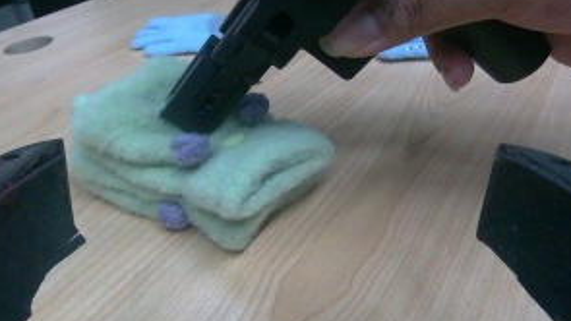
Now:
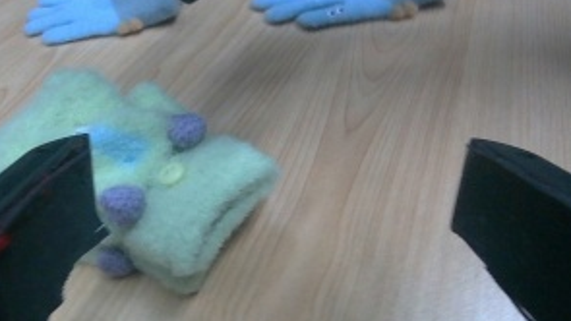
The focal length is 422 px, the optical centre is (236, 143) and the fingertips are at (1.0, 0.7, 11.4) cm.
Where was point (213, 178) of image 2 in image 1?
[269, 142]
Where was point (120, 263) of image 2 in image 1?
[177, 216]
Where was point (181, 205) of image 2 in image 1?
[237, 159]
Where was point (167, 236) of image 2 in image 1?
[220, 181]
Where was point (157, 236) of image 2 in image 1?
[211, 182]
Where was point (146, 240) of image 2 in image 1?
[201, 185]
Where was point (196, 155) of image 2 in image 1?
[258, 128]
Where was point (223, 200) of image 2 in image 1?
[275, 157]
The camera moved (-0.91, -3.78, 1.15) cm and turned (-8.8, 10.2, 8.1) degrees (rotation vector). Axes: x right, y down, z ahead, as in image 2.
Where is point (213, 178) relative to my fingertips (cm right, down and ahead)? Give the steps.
Match in image 1: (269, 142)
Lens distortion: small
Without the rotation = (269, 142) rotated by (8.8, -10.2, -8.1) degrees = (189, 77)
Parallax in y = 77 - 178 = -101 px
Pixels from centre = 77 - 143 = -66 px
Depth = (focal length × move down - pixels from centre × move ahead) / parallax = (422 × (-3.78) - (-66) × 1.15) / (-101) = (-1595.16 - (-75.9)) / (-101) = -1519.26 / (-101) = 15.0 cm
Right of the camera = (x - centre x) × depth / focal length = (213 - 236) × 15.0 / 422 = -0.8 cm
Down from the camera = (y - centre y) × depth / focal length = (178 - 143) × 15.0 / 422 = 1.2 cm
From the fingertips = (right, down, depth) - fingertips = (-0.8, 1.2, 15.0) - (1.0, 0.7, 11.4) = (-1.8, 0.5, 3.6) cm
Between the fingers? no
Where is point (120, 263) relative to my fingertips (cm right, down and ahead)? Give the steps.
Match in image 1: (177, 216)
Lens distortion: small
Without the rotation = (177, 216) rotated by (8.8, -10.2, -8.1) degrees = (106, 165)
Parallax in y = 165 - 263 = -98 px
Pixels from centre = 165 - 143 = 22 px
Depth = (focal length × move down - pixels from centre × move ahead) / parallax = (422 × (-3.78) - 22 × 1.15) / (-98) = (-1595.16 - 25.3) / (-98) = -1620.46 / (-98) = 16.5 cm
Right of the camera = (x - centre x) × depth / focal length = (120 - 236) × 16.5 / 422 = -4.5 cm
Down from the camera = (y - centre y) × depth / focal length = (263 - 143) × 16.5 / 422 = 4.7 cm
From the fingertips = (right, down, depth) - fingertips = (-4.5, 4.7, 16.5) - (1.0, 0.7, 11.4) = (-5.5, 4.0, 5.1) cm
Between the fingers? no
